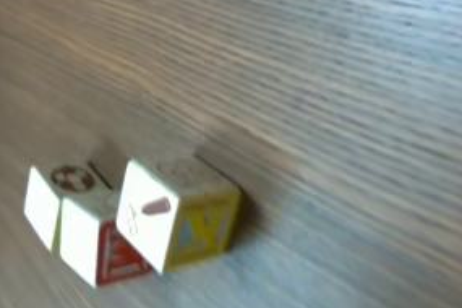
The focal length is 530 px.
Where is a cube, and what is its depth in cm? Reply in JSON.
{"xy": [180, 200], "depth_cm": 16.9}
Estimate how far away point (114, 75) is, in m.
0.24
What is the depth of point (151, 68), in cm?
21.9
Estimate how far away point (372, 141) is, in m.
0.15
